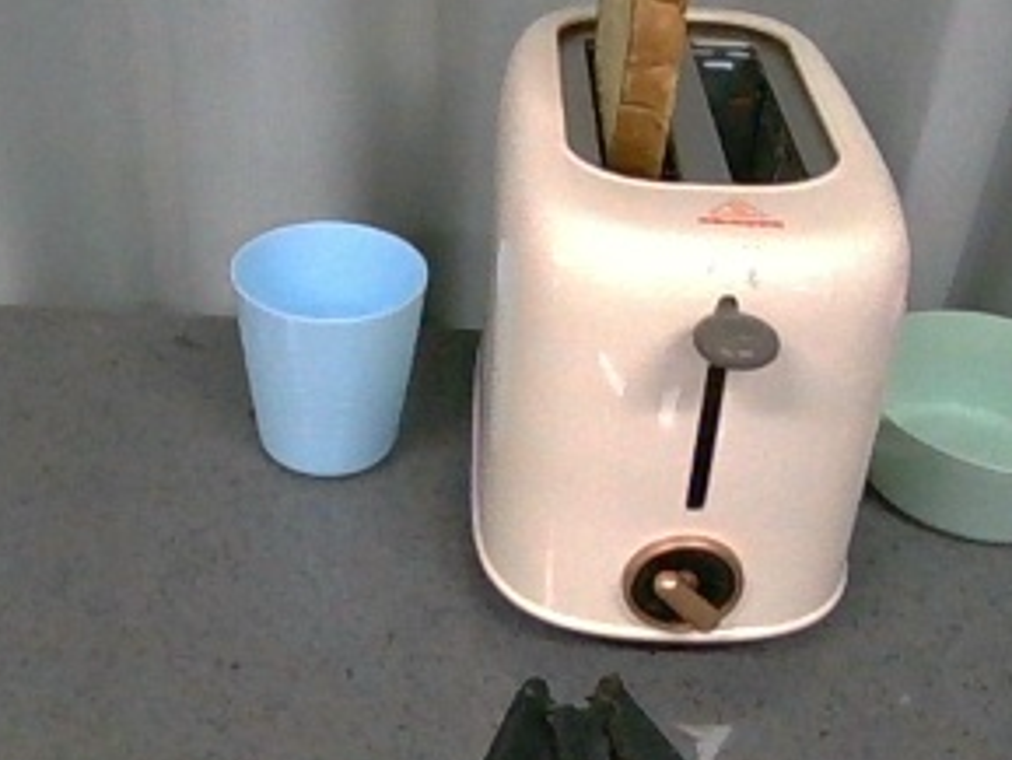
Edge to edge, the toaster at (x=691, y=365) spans 5 inches.
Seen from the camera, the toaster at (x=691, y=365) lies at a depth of 17 inches.
